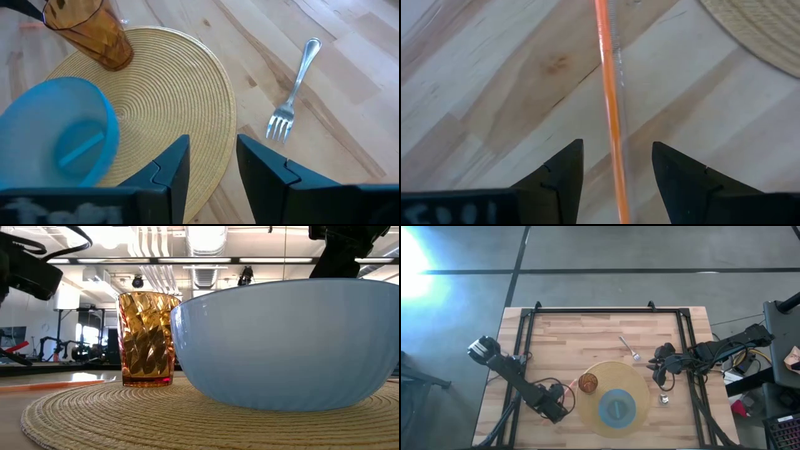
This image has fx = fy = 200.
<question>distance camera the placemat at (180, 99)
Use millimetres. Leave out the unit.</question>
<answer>311</answer>
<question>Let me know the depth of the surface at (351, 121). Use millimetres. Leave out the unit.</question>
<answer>259</answer>
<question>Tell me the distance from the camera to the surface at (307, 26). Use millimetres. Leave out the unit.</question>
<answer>327</answer>
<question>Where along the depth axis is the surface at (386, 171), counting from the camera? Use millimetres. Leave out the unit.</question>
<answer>233</answer>
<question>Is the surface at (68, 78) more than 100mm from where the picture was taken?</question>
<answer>Yes</answer>
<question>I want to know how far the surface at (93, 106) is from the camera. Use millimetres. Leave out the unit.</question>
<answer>304</answer>
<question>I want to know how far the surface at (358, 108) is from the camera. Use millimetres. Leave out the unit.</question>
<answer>265</answer>
